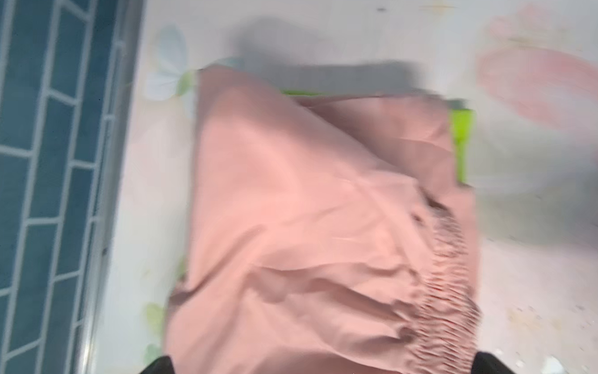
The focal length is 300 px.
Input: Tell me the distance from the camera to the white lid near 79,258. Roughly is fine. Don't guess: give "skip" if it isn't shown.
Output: skip
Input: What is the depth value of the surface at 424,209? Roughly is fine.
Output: 0.24 m
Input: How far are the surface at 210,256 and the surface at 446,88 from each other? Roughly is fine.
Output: 0.29 m
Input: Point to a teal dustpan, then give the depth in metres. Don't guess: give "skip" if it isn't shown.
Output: skip
